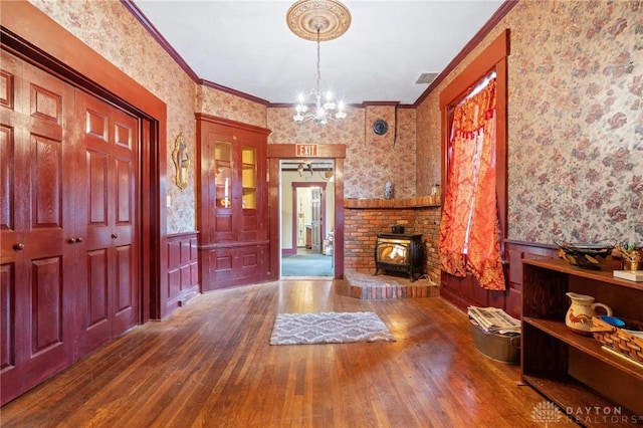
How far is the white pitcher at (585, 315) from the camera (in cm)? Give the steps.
Endpoints: (566, 313), (612, 313)
Actual span ≈ 27.0 cm
Span in the image = 612 - 566 = 46 px
Focal length ≈ 290 px
Depth = focal length × actual span / span in the image = 290 × 27.0 / 46 = 170.2 cm
